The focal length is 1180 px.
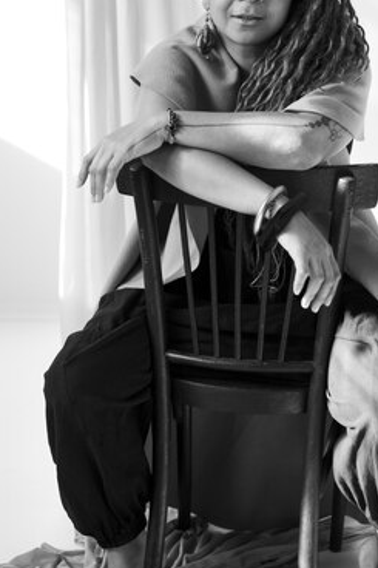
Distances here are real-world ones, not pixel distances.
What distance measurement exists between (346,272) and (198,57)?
0.56 meters

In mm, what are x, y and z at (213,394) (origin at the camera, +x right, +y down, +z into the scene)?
(45, 203, 2201)

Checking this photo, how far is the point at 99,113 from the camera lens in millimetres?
3161

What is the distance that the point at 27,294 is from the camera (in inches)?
199

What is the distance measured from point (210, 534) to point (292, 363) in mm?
745

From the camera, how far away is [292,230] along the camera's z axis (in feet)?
6.73

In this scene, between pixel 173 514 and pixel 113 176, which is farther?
pixel 173 514

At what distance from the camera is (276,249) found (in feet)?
7.89

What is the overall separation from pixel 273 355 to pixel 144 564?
1.54 feet

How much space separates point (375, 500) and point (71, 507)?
1.82 feet

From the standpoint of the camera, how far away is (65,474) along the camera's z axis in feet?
7.21

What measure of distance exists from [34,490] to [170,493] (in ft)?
1.46

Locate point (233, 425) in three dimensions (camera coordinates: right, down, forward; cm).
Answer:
(10, 32, 274)

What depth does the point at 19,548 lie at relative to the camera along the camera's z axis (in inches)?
106

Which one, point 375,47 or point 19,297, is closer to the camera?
point 375,47

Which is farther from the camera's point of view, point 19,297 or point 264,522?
point 19,297

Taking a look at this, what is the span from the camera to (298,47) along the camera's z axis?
2402 mm

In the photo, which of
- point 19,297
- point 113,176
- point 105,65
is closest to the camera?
point 113,176

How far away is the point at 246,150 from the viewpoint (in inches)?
86.9

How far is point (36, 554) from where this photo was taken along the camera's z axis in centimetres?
262

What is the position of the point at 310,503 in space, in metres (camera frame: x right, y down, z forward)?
(0.22, 0.40, 2.21)

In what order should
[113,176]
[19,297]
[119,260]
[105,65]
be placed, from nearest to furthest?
[113,176], [119,260], [105,65], [19,297]

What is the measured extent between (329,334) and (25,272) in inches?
121
